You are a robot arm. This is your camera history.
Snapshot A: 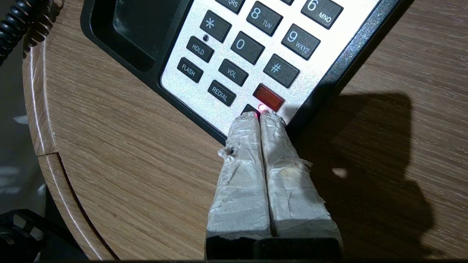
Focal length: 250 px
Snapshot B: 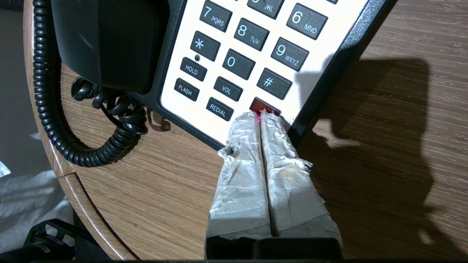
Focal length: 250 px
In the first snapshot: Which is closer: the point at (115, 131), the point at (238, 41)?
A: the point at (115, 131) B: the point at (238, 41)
B: the point at (238, 41)
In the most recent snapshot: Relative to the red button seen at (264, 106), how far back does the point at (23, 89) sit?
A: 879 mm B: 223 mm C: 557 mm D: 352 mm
D: 352 mm
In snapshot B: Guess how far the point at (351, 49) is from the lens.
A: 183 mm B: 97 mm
B: 97 mm
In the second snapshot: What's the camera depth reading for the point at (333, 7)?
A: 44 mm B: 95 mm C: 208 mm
B: 95 mm
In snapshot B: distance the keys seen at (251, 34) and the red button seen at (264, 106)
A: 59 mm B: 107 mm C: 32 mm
C: 32 mm
